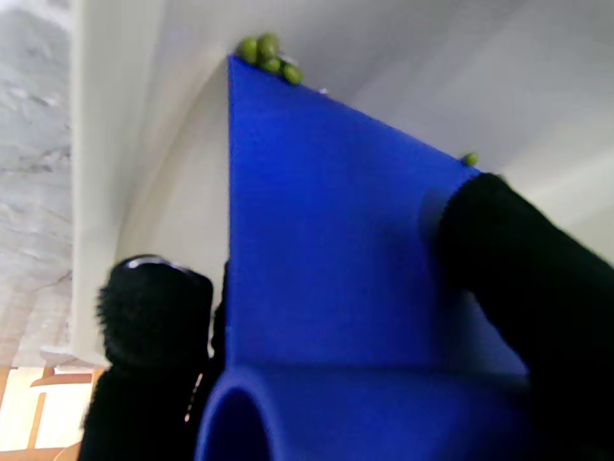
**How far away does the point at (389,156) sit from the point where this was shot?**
0.105 metres

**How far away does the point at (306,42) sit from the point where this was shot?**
0.091 metres

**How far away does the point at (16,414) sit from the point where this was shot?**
0.329 metres

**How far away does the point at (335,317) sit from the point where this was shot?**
0.061 metres

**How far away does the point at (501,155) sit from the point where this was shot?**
0.135 metres

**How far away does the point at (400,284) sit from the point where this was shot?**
0.074 metres

